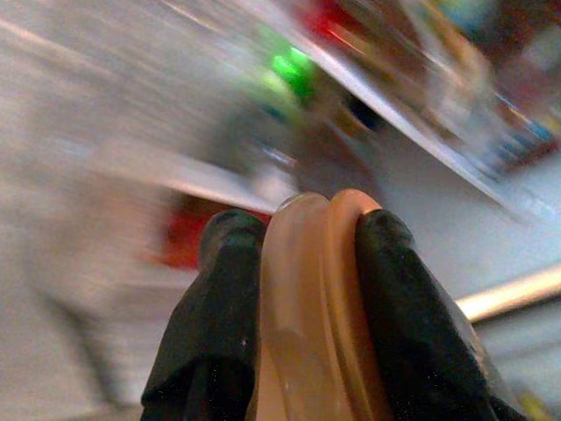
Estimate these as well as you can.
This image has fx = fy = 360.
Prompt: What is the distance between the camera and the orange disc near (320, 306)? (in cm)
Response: 7.1 centimetres

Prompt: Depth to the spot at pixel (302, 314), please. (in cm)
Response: 7.2 centimetres

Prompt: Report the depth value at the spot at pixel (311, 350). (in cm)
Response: 6.7 centimetres

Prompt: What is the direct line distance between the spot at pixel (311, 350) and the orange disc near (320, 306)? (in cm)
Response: 0.8 centimetres

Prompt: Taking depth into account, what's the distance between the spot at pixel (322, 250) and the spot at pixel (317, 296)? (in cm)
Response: 1.1 centimetres

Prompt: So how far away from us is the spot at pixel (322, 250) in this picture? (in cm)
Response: 8.0 centimetres

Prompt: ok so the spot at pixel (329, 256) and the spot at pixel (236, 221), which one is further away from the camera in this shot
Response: the spot at pixel (236, 221)

